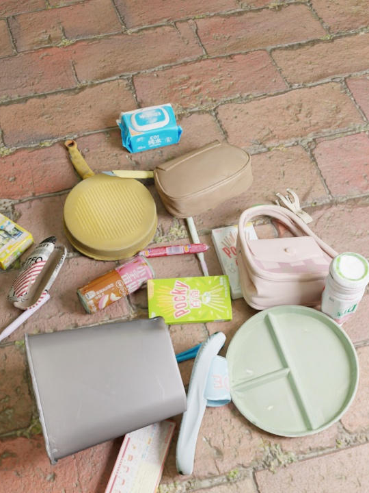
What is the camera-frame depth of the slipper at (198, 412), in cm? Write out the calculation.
Edges: (215, 333), (180, 474)
Physical span across the line of sight ≈ 24.2 cm
Span in the image = √((215 − 180)² + (474 − 333)²) = 145 px
Focal length ≈ 630 px
Distance = focal length × physical span ÷ span in the image = 630 × 24.2 ÷ 145 = 105.1 cm
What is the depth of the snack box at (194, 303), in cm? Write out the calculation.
Edges: (147, 303), (231, 299)
Physical span across the line of sight ≈ 15.8 cm
Span in the image = √((231 − 147)² + (303 − 299)²) = 84 px
Distance = focal length × physical span ÷ span in the image = 630 × 15.8 ÷ 84 = 118.5 cm
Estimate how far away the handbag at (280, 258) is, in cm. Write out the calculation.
Edges: (262, 204), (262, 310)
Physical span across the line of sight ≈ 20.3 cm
Span in the image = 310 − 204 = 106 px
Distance = focal length × physical span ÷ span in the image = 630 × 20.3 ÷ 106 = 120.7 cm
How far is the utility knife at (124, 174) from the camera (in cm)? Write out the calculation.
Edges: (102, 173), (154, 174)
Physical span across the line of sight ≈ 10.8 cm
Span in the image = √((154 − 102)² + (174 − 173)²) = 52 px
Distance = focal length × physical span ÷ span in the image = 630 × 10.8 ÷ 52 = 130.8 cm
